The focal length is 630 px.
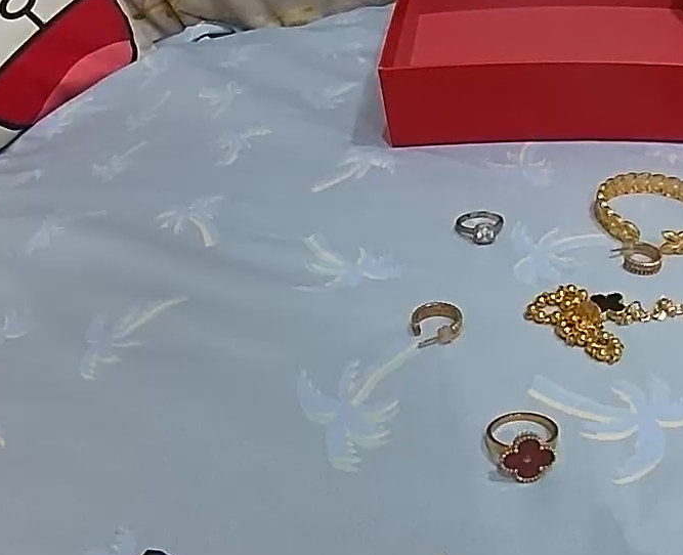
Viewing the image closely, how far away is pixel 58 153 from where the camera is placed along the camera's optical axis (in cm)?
45.7

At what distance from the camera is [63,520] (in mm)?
169

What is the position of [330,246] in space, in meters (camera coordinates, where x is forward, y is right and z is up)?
(0.268, -0.005, 0.013)

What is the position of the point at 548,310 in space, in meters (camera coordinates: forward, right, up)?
(0.211, 0.072, -0.011)

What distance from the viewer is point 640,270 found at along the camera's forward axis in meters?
0.220

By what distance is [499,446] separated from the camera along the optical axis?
0.165 m

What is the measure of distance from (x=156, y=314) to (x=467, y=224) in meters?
0.135

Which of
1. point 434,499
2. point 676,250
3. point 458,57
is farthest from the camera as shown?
point 458,57

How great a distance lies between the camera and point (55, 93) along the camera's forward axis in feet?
1.722

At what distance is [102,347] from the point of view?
23.6cm

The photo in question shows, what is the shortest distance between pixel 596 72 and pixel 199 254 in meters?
0.214

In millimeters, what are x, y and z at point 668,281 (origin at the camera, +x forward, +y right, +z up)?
(215, 122, 1)

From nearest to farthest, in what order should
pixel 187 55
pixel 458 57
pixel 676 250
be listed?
pixel 676 250, pixel 458 57, pixel 187 55

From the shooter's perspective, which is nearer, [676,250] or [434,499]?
[434,499]

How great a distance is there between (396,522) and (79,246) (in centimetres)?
23.5

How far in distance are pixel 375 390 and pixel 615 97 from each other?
0.703 feet

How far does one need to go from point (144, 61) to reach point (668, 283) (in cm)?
49.2

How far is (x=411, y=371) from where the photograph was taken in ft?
0.648

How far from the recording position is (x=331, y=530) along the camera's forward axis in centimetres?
15.3

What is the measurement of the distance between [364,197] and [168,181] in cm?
12.8

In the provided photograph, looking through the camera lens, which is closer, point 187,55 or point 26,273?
point 26,273

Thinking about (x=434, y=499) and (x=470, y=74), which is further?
(x=470, y=74)

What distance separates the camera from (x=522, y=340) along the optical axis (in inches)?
7.89
